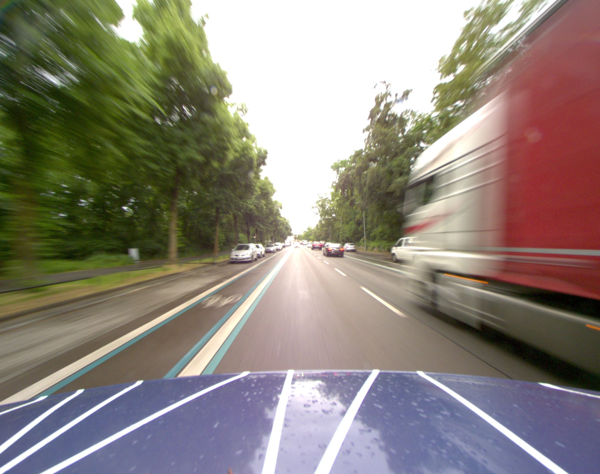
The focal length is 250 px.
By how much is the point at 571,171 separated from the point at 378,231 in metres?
35.1

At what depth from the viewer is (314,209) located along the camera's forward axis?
80.3 metres

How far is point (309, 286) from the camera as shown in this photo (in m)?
9.20

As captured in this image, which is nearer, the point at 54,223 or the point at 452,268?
the point at 452,268

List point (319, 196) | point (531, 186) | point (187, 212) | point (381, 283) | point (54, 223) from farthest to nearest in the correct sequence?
1. point (319, 196)
2. point (187, 212)
3. point (381, 283)
4. point (54, 223)
5. point (531, 186)

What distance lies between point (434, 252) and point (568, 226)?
208 cm

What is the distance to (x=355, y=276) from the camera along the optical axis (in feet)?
37.1

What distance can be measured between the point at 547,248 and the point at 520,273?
43 centimetres

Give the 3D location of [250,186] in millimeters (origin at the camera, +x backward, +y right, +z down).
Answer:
(-21309, -4262, -4254)

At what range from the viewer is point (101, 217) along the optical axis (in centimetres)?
2093

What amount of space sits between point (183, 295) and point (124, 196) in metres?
18.9

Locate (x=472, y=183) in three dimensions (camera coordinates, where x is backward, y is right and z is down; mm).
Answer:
(-3980, 2611, -817)

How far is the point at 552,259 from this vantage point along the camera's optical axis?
284 cm

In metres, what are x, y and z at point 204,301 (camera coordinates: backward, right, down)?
(-7.37, -2.89, 1.92)

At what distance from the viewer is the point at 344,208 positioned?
76.8m

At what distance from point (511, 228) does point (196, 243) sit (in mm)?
36727

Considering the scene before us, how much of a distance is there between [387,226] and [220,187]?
26389 millimetres

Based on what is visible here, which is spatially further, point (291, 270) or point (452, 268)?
point (291, 270)

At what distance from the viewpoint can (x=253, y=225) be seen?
38.5m

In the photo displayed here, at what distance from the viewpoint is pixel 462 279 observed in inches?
163

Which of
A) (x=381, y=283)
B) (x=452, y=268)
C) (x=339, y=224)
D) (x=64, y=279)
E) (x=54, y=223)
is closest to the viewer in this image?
(x=452, y=268)

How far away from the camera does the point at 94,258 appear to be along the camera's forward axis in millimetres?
15792

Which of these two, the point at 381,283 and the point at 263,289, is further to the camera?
the point at 381,283
